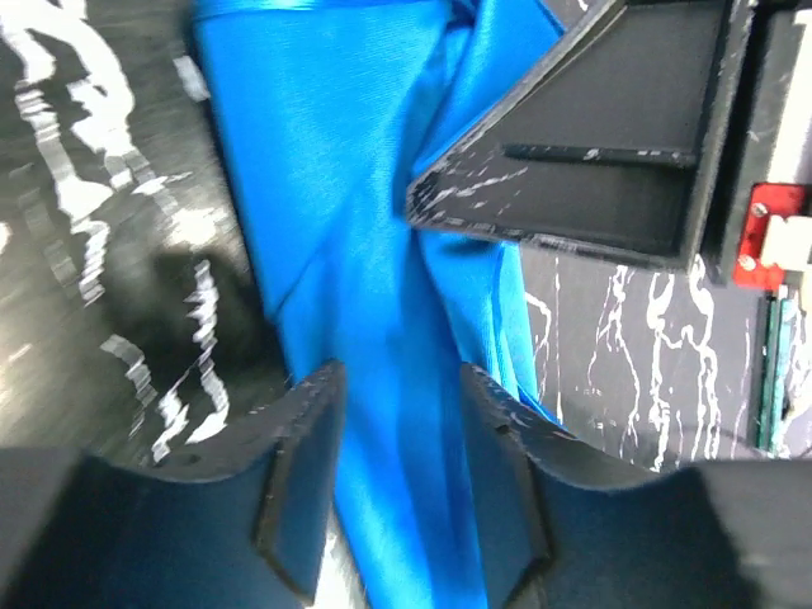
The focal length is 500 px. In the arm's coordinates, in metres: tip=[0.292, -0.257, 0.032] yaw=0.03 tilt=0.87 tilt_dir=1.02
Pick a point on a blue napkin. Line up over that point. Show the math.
Blue napkin: at (339, 95)
Spot straight below the gripper: (383, 364)
Gap right in the image ≈ -0.015 m
Gap up in the image ≈ 0.079 m
Image right, in the arm's axes = (cos(yaw), sin(yaw)) = (cos(0.03), sin(0.03)) = (1.000, 0.030)
Image up, in the arm's axes = (-sin(yaw), cos(yaw)) = (-0.030, 1.000)
Move = gap right · image right + gap up · image up = -0.015 · (1.000, 0.030) + 0.079 · (-0.030, 1.000) = (-0.017, 0.079) m
New position = tip + move = (0.292, -0.257) + (-0.017, 0.079) = (0.275, -0.178) m
Length of the move = √((-0.017)² + 0.079²) = 0.081 m
Already lined up (within 0.02 m)? 0.081 ≥ 0.02, so no
